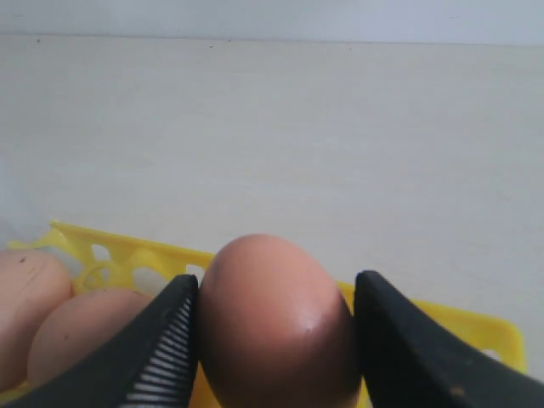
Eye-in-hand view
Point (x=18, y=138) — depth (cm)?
29.8 centimetres
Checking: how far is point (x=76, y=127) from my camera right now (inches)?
11.9 inches
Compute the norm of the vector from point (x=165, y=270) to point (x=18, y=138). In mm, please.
190 millimetres
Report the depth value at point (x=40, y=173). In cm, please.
27.0 centimetres
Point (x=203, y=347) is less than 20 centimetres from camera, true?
yes
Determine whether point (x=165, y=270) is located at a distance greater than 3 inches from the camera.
yes
